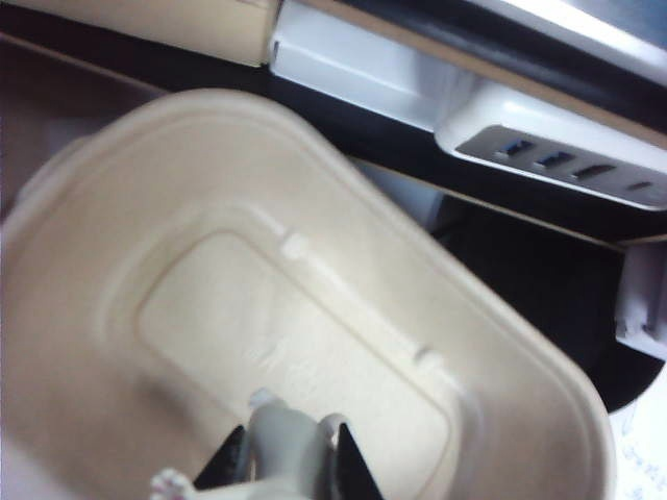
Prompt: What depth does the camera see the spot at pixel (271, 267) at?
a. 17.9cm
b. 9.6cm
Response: a.

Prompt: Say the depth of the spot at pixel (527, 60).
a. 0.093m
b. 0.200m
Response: a.

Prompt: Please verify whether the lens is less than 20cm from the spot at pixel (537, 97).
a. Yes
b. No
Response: a.

